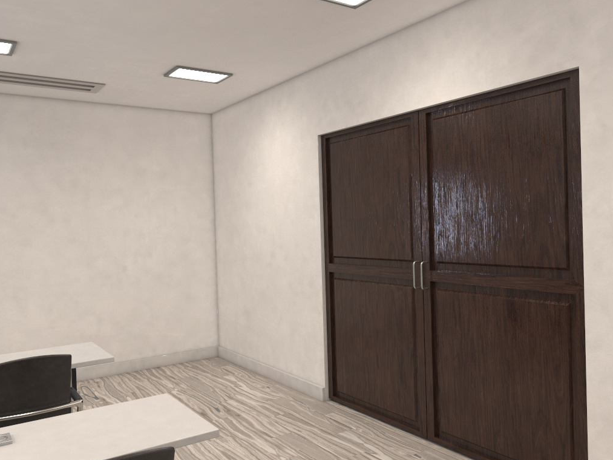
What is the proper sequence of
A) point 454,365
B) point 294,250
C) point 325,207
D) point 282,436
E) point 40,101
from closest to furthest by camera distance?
point 454,365, point 282,436, point 325,207, point 294,250, point 40,101

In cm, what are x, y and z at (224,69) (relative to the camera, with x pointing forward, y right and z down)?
(466, -71, -139)

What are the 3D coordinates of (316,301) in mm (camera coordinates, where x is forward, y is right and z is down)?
(4804, 87, 642)

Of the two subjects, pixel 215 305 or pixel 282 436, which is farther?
pixel 215 305

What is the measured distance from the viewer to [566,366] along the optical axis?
9.67 feet

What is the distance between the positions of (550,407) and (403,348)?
116cm

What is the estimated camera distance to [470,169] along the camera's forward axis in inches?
135

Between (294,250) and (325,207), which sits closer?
(325,207)

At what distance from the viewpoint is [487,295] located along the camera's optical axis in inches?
132

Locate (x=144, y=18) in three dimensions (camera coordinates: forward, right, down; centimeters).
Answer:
(348, -105, -137)

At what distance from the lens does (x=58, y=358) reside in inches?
109

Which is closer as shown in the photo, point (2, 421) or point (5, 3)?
point (2, 421)

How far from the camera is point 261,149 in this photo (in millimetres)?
5521

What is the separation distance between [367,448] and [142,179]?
3838 mm

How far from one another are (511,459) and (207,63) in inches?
145

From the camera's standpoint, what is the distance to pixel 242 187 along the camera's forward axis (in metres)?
5.88

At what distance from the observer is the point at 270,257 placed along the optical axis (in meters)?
5.45

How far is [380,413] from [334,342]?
0.74m

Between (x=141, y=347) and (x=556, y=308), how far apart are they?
4500 mm

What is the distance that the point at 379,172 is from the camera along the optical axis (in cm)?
413

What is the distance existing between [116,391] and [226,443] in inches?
72.1

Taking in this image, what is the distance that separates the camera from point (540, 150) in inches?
120

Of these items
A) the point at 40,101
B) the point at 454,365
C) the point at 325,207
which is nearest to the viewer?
the point at 454,365
